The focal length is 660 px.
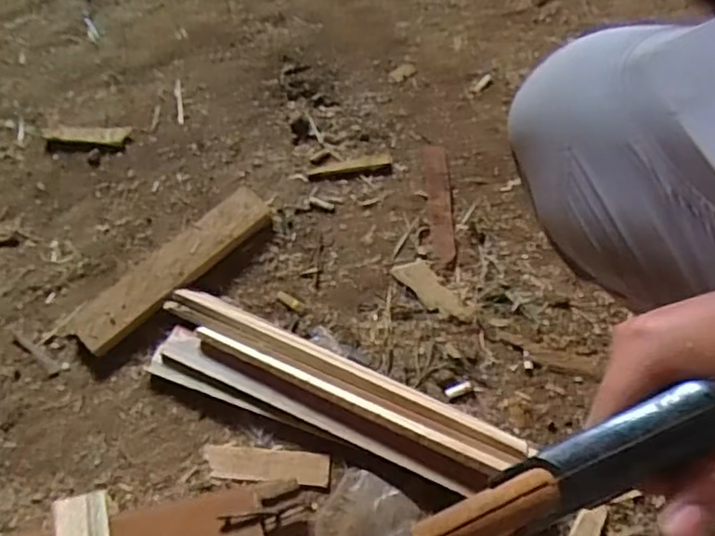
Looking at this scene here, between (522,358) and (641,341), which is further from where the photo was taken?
(522,358)

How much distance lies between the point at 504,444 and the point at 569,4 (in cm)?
68.4

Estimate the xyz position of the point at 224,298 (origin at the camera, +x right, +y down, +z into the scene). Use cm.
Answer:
(-15.0, 3.4, 74.1)

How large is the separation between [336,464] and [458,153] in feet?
1.381

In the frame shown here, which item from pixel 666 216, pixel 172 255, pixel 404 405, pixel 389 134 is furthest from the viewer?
pixel 389 134

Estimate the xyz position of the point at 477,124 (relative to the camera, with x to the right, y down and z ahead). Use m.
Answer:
(0.160, -0.191, 0.880)

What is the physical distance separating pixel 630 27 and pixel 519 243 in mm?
344

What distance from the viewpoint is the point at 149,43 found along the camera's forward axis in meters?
0.909

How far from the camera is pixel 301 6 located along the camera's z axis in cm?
94.8

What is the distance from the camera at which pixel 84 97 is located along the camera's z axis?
0.869 meters

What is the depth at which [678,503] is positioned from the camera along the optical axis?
265 mm

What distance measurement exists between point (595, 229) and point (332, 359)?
320 millimetres

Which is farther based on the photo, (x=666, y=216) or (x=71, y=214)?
(x=71, y=214)

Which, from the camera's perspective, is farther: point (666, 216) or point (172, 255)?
point (172, 255)

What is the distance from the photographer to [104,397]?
0.681 m

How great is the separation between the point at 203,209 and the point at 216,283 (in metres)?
0.111

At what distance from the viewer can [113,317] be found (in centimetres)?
70.1

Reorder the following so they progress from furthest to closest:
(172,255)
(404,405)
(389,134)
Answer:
(389,134)
(172,255)
(404,405)

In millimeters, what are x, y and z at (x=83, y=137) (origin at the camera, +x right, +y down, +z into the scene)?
(-345, -164, 825)

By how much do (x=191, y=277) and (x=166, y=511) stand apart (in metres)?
0.262

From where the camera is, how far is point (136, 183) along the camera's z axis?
0.815m

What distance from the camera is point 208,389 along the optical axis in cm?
68.1

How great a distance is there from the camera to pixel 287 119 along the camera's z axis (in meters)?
0.873
